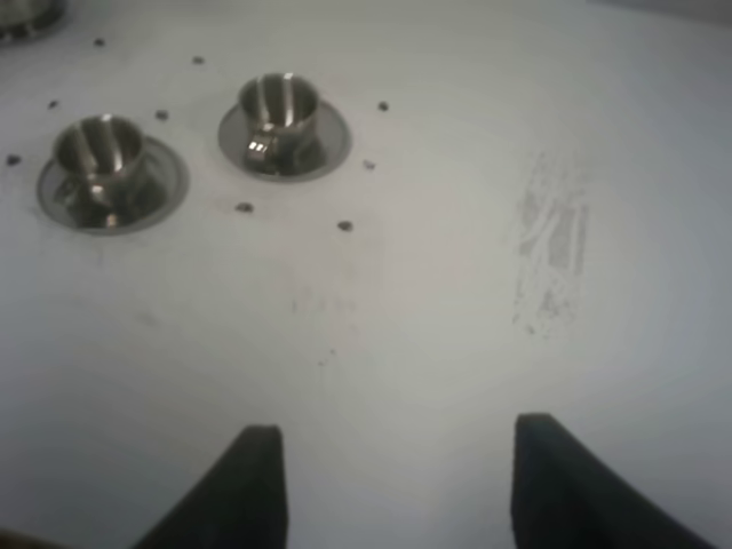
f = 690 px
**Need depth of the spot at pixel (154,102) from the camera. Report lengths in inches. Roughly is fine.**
Maybe 21 inches.

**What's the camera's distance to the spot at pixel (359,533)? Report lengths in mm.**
I'd estimate 339 millimetres.

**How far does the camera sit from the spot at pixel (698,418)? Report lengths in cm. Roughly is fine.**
38 centimetres, roughly.

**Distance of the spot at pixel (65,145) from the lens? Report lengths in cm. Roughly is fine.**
Somewhere near 44 centimetres.

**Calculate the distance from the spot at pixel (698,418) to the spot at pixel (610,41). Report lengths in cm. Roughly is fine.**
Just about 35 centimetres.

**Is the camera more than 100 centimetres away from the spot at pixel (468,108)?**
No.

